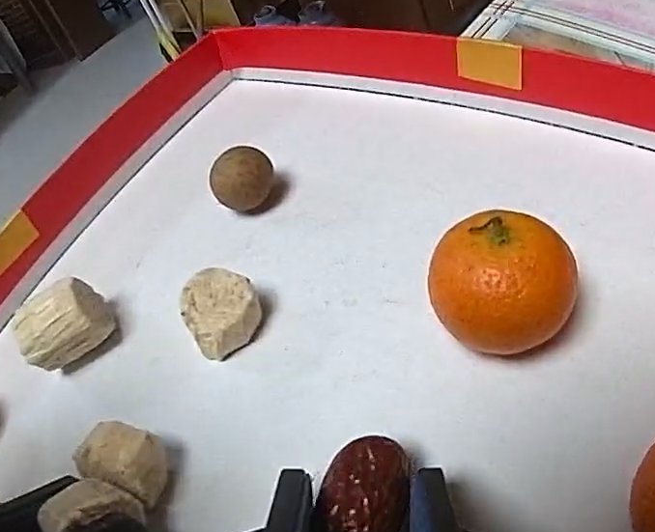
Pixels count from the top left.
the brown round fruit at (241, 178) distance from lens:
19.3 centimetres.
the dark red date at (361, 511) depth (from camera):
11.0 centimetres.
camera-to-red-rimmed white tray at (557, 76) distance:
18.1 centimetres.
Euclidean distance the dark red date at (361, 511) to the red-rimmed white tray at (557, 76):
15.0 centimetres.
